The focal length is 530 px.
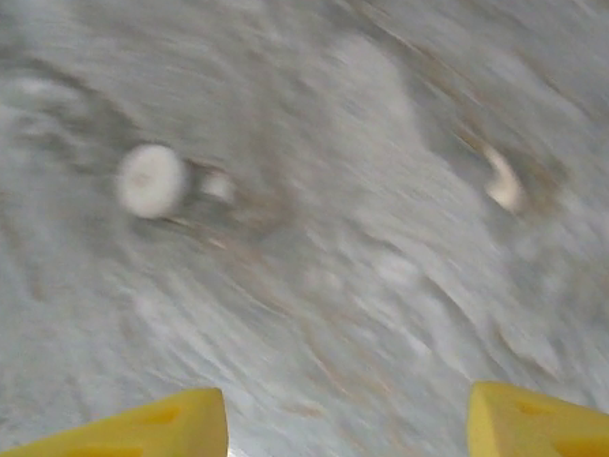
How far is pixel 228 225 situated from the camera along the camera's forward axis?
340 mm

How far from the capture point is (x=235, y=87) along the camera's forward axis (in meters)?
0.360

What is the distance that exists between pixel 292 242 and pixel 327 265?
27 millimetres

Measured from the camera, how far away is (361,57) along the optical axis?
0.321 metres

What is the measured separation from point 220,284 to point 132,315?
0.070m

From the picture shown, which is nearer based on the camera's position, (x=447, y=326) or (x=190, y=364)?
(x=447, y=326)

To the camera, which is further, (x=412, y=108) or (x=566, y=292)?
(x=412, y=108)

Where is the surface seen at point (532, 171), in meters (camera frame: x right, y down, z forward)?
(0.116, -0.029, 0.263)

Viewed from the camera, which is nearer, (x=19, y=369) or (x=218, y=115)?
(x=218, y=115)

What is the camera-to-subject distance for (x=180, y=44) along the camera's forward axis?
1.285 feet

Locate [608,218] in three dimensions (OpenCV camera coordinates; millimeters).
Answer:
(145, -4, 243)

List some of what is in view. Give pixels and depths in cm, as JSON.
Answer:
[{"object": "round white disc", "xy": [150, 180], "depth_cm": 35.1}]

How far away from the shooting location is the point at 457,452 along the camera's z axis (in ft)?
0.834

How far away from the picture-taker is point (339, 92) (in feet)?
1.061

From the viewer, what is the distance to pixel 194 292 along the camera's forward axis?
0.342 meters

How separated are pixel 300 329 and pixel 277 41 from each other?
0.188 metres

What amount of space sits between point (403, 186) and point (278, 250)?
8.4cm

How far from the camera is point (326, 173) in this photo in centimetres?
31.6
